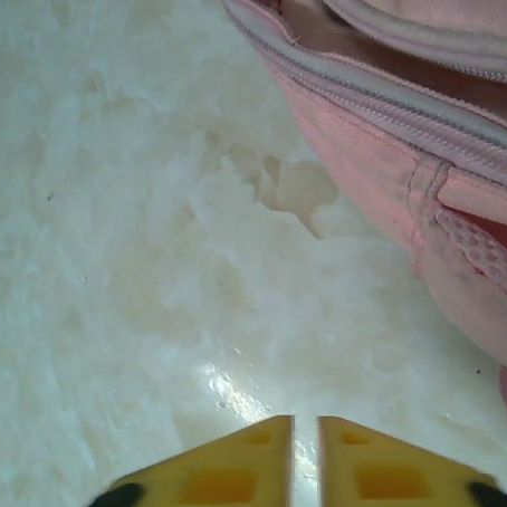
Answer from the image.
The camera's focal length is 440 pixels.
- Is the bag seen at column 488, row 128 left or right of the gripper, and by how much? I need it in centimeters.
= right by 3.7
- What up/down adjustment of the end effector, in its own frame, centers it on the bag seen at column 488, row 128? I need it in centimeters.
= up by 6.0
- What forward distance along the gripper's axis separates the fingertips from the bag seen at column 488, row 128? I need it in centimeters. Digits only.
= 2.3
